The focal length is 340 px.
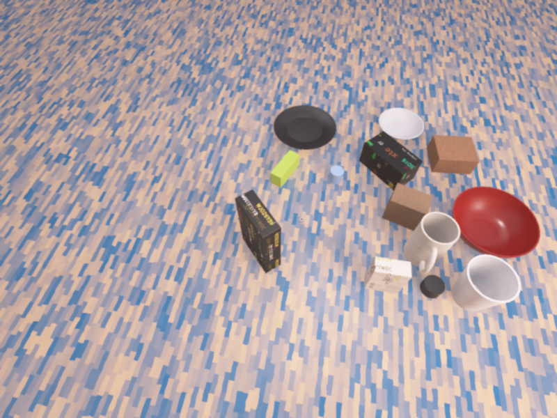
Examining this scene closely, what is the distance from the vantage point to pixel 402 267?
595mm

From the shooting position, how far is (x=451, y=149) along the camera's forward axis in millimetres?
798

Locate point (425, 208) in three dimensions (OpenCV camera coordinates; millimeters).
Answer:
(298, -1, 681)

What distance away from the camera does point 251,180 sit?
2.663ft

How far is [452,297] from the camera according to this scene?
655mm

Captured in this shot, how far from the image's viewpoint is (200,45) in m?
1.116

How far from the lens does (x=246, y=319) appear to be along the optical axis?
2.078ft

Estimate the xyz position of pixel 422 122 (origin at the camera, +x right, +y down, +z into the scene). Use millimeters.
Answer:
(377, -225, 882)

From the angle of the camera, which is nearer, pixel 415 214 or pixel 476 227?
pixel 415 214

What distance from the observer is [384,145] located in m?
0.782

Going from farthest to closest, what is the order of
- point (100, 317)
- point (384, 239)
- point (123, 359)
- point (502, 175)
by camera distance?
1. point (502, 175)
2. point (384, 239)
3. point (100, 317)
4. point (123, 359)

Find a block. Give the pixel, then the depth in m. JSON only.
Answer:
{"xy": [285, 168], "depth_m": 0.782}

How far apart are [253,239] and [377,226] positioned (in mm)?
291

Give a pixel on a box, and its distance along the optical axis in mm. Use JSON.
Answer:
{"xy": [452, 155], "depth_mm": 789}

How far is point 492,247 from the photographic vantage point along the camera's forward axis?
2.319ft

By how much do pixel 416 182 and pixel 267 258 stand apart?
42.2 centimetres

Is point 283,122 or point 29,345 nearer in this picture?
point 29,345

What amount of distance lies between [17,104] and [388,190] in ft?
3.435

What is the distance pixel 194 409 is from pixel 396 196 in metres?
0.543
